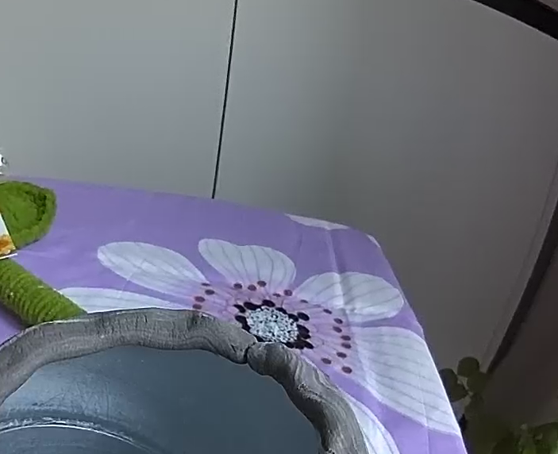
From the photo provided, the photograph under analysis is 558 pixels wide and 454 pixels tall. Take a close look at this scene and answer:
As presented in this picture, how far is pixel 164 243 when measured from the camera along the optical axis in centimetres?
36.7

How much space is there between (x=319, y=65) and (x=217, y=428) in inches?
23.74

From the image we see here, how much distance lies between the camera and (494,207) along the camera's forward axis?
0.720 m

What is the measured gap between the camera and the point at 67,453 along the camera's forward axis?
97 millimetres

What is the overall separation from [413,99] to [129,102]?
1.271ft

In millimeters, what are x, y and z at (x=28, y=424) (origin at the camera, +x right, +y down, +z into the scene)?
(-52, 41, 87)

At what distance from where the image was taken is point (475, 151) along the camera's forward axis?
68.8 centimetres

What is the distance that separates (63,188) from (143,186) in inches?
9.43

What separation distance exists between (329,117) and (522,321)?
491 millimetres

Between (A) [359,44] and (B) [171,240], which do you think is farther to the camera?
(A) [359,44]

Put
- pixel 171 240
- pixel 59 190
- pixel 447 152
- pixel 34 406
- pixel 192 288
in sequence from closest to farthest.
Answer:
pixel 34 406
pixel 192 288
pixel 171 240
pixel 59 190
pixel 447 152

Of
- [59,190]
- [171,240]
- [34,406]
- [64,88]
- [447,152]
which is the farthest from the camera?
[447,152]

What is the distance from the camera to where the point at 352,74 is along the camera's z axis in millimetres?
643

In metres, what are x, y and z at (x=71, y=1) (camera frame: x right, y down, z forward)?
(-0.251, -0.323, 0.577)

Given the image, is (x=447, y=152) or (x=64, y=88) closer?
(x=64, y=88)

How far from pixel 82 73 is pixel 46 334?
618mm

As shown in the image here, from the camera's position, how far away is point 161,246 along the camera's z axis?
0.360m

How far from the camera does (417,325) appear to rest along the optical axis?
0.332 meters

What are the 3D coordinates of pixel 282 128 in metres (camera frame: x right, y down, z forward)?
(0.010, -0.134, 0.667)

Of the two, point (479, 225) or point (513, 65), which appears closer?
point (513, 65)

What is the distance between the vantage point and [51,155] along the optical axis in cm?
65.4

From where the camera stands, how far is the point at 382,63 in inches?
25.17

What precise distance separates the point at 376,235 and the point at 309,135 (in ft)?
0.583
